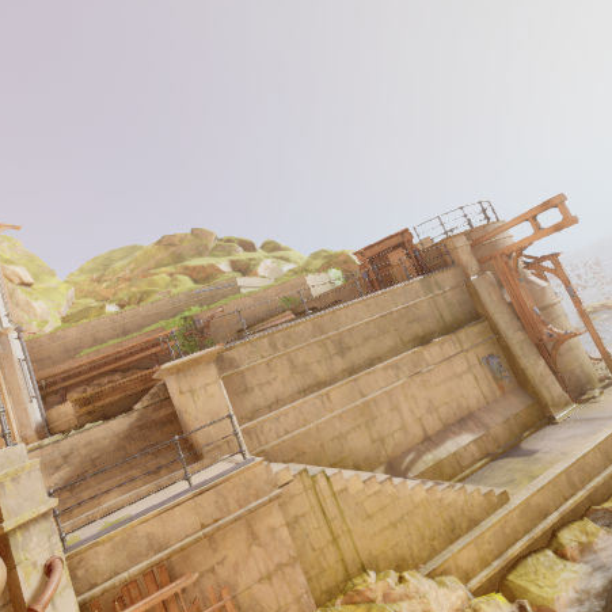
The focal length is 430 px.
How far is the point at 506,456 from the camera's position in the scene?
45.5ft

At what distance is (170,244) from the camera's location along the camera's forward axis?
33252 mm

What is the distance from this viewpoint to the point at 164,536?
24.6ft

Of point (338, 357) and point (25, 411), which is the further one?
point (25, 411)

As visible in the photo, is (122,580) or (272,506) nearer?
(122,580)

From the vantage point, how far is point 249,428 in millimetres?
11366

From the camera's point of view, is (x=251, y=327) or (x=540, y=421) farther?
(x=251, y=327)

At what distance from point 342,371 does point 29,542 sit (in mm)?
9018

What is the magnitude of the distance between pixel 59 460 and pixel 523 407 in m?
14.1

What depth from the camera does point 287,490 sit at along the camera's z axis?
8.73m

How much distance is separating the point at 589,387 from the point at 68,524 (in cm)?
1723

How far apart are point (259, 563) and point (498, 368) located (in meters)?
10.7

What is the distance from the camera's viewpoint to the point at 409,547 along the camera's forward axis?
9.58 meters

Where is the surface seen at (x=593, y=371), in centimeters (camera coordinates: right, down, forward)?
(1059, 240, 1772)

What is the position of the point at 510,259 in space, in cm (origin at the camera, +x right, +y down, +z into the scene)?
(719, -167, 1643)

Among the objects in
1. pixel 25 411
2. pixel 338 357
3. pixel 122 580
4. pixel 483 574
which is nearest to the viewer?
pixel 122 580

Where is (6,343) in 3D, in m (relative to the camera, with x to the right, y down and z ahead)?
(-11.47, 1.47, 15.41)

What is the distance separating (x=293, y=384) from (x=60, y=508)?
6407 mm

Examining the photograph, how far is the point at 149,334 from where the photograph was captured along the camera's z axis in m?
18.8

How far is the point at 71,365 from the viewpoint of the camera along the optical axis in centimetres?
1787

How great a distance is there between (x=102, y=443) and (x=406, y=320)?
32.7 ft

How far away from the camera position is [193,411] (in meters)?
10.4

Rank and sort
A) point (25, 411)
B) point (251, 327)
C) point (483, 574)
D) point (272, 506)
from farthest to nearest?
point (251, 327) > point (25, 411) > point (483, 574) > point (272, 506)
